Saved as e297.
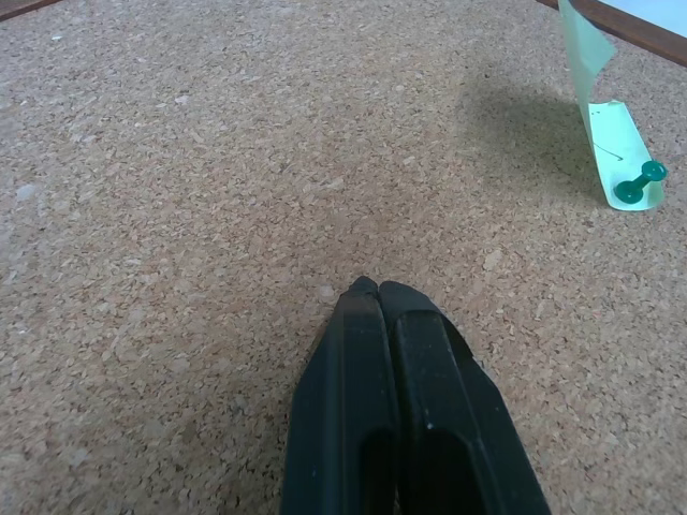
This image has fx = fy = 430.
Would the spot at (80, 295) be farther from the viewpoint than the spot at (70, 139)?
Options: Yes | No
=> No
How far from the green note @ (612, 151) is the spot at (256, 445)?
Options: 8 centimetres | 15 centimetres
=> 15 centimetres
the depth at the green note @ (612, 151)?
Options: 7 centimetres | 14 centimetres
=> 14 centimetres
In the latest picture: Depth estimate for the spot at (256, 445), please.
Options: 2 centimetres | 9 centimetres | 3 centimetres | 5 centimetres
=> 9 centimetres
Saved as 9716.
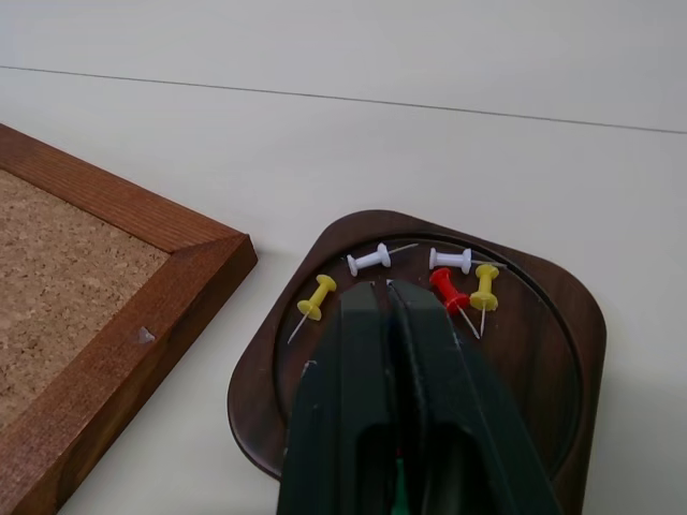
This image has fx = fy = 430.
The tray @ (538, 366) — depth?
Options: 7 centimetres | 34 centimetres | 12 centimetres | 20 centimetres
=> 12 centimetres
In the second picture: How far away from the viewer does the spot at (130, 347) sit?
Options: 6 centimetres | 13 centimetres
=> 13 centimetres
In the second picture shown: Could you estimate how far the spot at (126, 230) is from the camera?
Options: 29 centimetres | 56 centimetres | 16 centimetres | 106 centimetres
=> 16 centimetres
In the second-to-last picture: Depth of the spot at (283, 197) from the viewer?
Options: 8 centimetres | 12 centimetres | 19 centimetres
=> 12 centimetres
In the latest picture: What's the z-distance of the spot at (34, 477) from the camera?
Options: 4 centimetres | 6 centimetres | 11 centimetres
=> 11 centimetres
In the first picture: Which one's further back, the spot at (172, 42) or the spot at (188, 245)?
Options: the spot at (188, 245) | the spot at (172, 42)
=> the spot at (172, 42)
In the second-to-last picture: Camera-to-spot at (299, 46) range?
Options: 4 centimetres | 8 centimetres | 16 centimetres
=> 16 centimetres
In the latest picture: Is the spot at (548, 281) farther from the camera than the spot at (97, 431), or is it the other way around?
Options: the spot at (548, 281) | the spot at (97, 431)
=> the spot at (548, 281)
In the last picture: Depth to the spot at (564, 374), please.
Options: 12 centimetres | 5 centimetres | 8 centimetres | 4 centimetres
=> 12 centimetres
